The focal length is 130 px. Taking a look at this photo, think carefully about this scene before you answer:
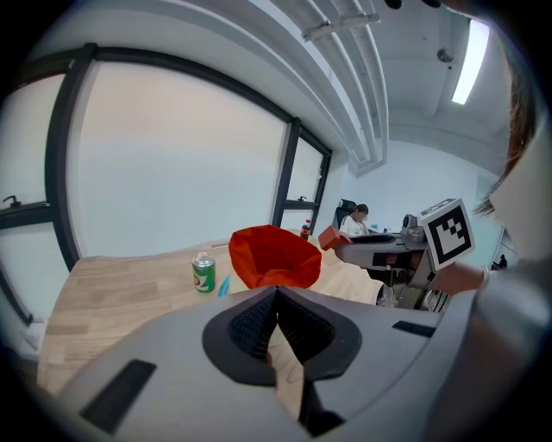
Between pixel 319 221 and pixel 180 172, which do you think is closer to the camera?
pixel 180 172

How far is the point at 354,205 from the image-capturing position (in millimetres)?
1877

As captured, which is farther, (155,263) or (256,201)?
(256,201)

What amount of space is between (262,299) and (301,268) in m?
0.154

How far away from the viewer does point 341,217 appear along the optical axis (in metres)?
1.806

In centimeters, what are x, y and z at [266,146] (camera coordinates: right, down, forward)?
(-7.0, -68.1, 105.8)

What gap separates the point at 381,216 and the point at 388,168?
36.09 inches

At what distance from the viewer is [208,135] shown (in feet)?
2.334

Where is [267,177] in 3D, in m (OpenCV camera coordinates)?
(-0.066, -0.429, 1.183)

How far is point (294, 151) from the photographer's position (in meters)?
1.216

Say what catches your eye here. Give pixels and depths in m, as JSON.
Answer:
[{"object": "red liner", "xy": [274, 255], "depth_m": 0.328}, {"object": "held red block", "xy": [328, 239], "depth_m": 0.196}]

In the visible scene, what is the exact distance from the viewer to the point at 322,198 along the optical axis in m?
1.942

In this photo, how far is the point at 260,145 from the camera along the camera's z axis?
1.014 meters

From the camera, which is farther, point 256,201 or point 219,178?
point 256,201

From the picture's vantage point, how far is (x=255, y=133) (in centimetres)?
94.0

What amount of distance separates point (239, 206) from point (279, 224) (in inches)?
19.36

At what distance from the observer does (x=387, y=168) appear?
74.69 inches

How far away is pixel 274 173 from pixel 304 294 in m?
1.262
